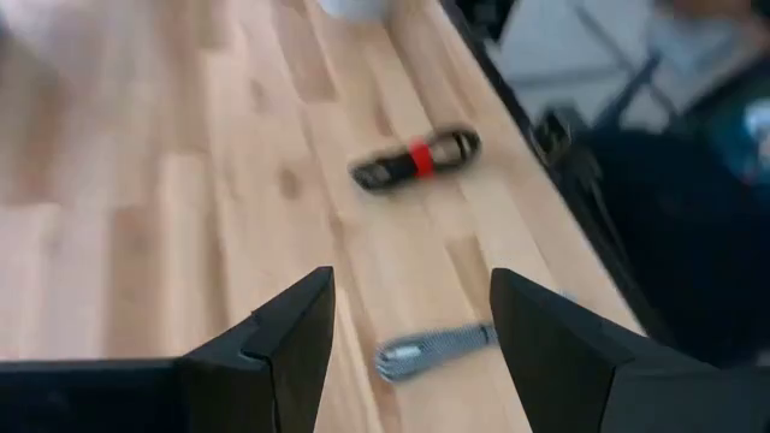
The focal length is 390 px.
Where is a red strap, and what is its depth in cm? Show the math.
Pixel: (421, 150)
Edges: (416, 141), (426, 175)
Span in pixels = sqrt((426 - 416)^2 + (175 - 141)^2) = 35 px
True span ≈ 3.4 cm
Distance = focal length * true span / span in pixels = 390 * 3.4 / 35 = 37.9 cm
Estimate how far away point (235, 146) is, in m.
0.373
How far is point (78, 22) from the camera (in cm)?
44.1
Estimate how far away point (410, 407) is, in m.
0.272
